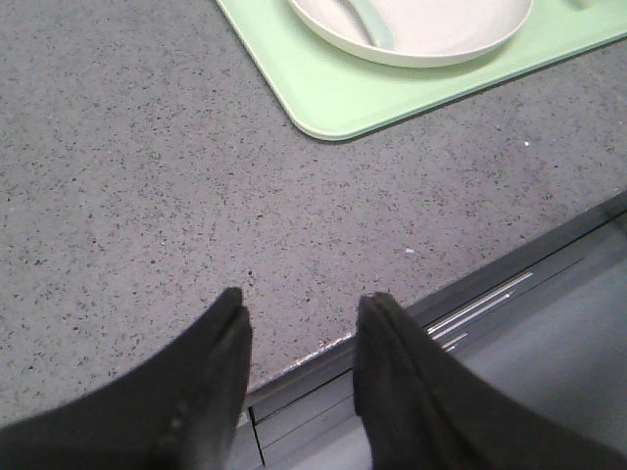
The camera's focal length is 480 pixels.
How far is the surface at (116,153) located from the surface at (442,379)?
31cm
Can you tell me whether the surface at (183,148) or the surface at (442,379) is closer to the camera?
the surface at (442,379)
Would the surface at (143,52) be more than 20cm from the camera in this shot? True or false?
true
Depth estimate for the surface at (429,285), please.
30cm
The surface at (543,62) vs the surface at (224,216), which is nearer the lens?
the surface at (224,216)
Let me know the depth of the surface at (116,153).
34cm
